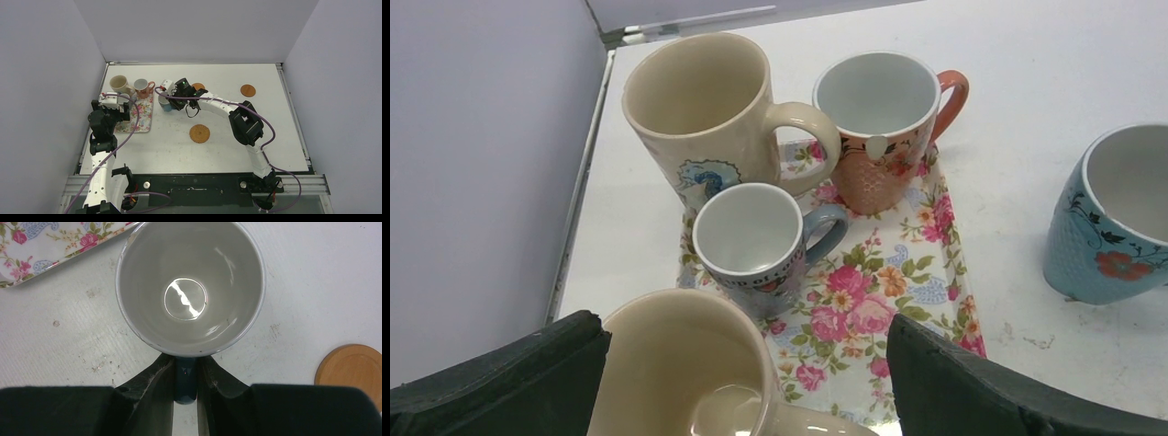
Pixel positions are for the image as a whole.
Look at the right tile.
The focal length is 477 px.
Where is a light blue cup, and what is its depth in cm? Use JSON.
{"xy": [1141, 214], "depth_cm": 29.4}
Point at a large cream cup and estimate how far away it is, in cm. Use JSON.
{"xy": [679, 400], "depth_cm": 30.2}
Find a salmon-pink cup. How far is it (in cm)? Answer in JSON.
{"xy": [877, 110], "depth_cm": 34.5}
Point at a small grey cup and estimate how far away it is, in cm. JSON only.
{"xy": [756, 236], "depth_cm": 32.6}
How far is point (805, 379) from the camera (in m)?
0.331
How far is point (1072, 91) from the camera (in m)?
0.411
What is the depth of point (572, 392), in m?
0.123
